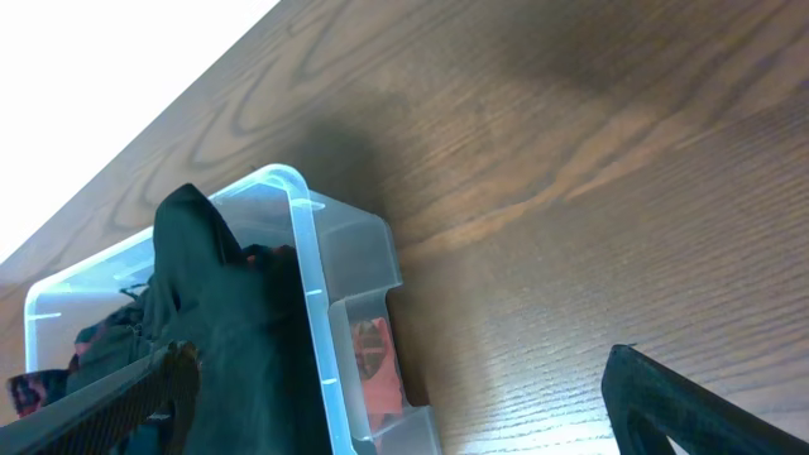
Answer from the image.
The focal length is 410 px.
How much do the fingers need to go left or right to get in line with the black garment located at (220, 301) (mm)? Roughly is fine. Use a full sentence. Relative to the jaws, the side-to-side position of the black garment is 109 mm to the left.
Along the line the hand is pointing, how far ahead of the fingertips does the black garment lie (mm)? Roughly is fine. Use a full sentence. The remaining forward travel before the fingers are even with the black garment is 133 mm.
